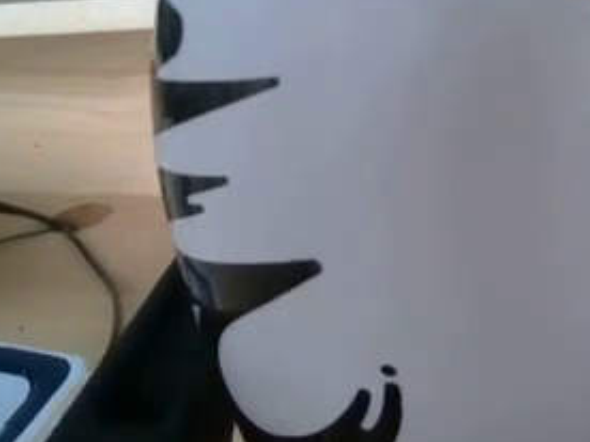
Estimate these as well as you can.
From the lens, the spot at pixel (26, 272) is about 55 cm away.
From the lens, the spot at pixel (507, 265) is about 6 cm away.
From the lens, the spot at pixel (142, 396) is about 9 cm away.
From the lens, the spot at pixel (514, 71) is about 6 cm away.
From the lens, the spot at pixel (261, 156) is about 7 cm away.
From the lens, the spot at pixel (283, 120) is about 7 cm away.
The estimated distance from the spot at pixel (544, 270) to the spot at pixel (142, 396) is 5 cm.
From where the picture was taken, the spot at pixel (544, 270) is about 6 cm away.
